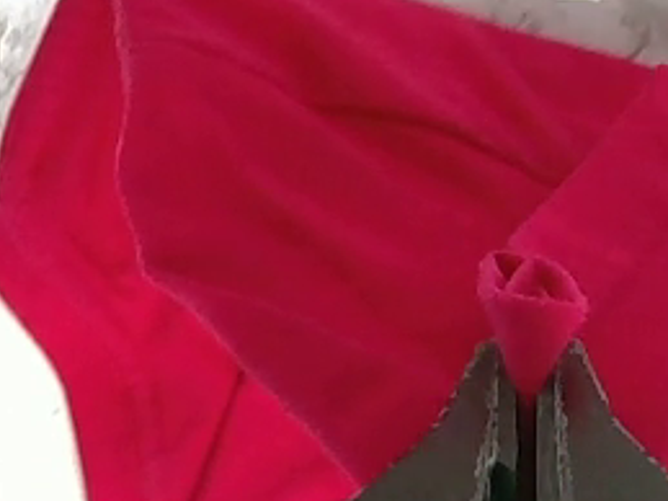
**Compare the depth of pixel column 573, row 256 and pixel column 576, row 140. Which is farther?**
pixel column 576, row 140

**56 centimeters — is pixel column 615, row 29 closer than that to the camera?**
yes

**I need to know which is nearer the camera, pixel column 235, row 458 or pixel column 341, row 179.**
pixel column 341, row 179

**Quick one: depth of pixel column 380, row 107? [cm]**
25.4 centimeters

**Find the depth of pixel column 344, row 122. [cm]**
25.5 centimeters

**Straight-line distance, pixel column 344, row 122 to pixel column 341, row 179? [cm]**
1.5 centimeters

